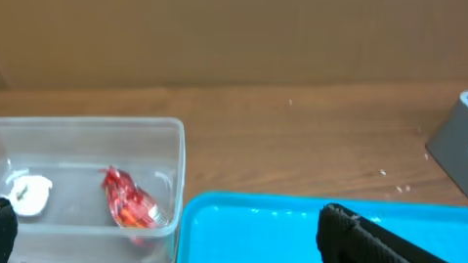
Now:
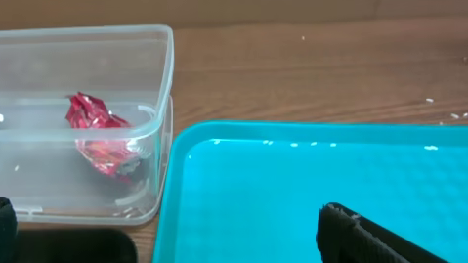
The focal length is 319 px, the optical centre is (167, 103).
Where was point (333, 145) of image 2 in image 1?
[304, 215]
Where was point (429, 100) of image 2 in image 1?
[383, 172]
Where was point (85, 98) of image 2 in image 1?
[116, 173]
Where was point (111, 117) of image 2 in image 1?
[136, 190]
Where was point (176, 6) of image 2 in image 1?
[184, 69]
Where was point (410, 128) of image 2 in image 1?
[361, 204]
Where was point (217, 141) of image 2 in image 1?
[216, 208]
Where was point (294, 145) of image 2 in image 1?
[275, 214]
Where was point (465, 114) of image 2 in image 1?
[407, 188]
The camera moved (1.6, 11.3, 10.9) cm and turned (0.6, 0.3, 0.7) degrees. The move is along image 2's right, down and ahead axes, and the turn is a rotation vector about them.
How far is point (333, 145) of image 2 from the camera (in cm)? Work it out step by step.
Same point in image 1: (304, 215)
Lens distortion: small
Without the rotation = (304, 215) rotated by (-0.6, -0.3, -0.7) degrees = (304, 217)
Shift in y = 217 - 145 = 72 px
Pixels from centre = 217 - 103 = 114 px
Depth = (focal length * move down - pixels from centre * move ahead) / shift = (319 * 11.3 - 114 * 10.9) / 72 = (3604.7 - 1242.6) / 72 = 2362.1 / 72 = 32.8 cm
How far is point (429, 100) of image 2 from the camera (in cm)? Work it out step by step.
Same point in image 1: (383, 172)
Lens distortion: small
Without the rotation = (383, 172) rotated by (-0.6, -0.3, -0.7) degrees = (382, 173)
Shift in y = 173 - 100 = 73 px
Pixels from centre = 173 - 103 = 70 px
Depth = (focal length * move down - pixels from centre * move ahead) / shift = (319 * 11.3 - 70 * 10.9) / 73 = (3604.7 - 763) / 73 = 2841.7 / 73 = 38.9 cm
